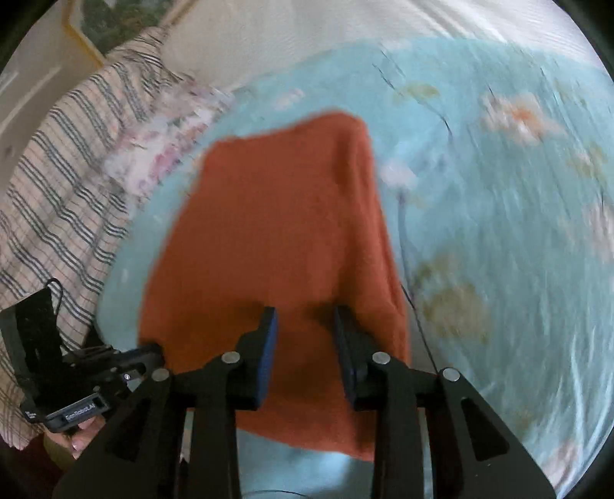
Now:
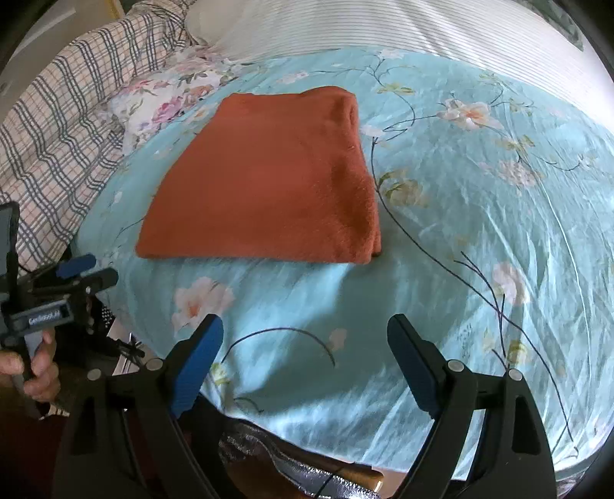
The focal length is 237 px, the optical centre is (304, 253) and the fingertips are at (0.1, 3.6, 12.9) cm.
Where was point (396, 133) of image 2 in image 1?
[430, 171]
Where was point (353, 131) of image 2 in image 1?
[365, 189]
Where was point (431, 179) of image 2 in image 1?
[495, 275]
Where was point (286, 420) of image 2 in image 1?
out of view
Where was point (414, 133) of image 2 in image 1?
[457, 168]
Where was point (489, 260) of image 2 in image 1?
[548, 445]
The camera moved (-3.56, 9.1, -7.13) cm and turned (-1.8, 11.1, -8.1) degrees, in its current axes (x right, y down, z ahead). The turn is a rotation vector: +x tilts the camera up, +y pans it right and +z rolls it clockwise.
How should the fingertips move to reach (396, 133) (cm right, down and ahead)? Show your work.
Match in image 1: (430, 171)
Lens distortion: too large to triangulate
Estimated depth ≈ 25.1 cm
Right of the camera ≈ 11.4 cm
Down from the camera ≈ -15.0 cm
Offset = (right, down, depth) − fingertips = (11.4, -15.0, 25.1) − (0.1, 3.6, 12.9) = (11.3, -18.6, 12.2) cm
Is that point where the fingertips would close? no
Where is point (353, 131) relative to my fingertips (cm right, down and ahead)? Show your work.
Match in image 1: (365, 189)
Lens distortion: too large to triangulate
Estimated depth ≈ 21.0 cm
Right of the camera ≈ 4.9 cm
Down from the camera ≈ -12.1 cm
Offset = (right, down, depth) − fingertips = (4.9, -12.1, 21.0) − (0.1, 3.6, 12.9) = (4.8, -15.7, 8.1) cm
Is that point where the fingertips would close? no
